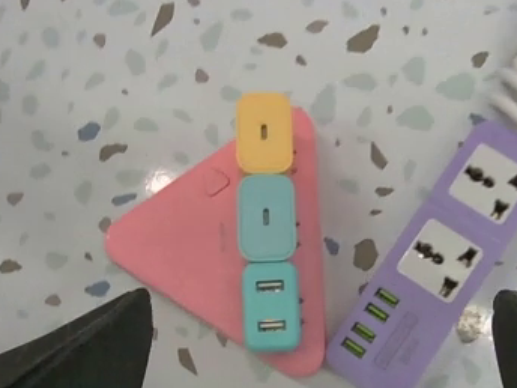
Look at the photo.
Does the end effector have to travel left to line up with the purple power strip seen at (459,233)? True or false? false
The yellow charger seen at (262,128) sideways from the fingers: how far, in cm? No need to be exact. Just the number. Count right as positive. -3
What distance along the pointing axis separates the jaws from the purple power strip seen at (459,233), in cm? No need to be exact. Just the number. 12
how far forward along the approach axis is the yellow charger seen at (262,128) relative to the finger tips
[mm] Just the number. 144
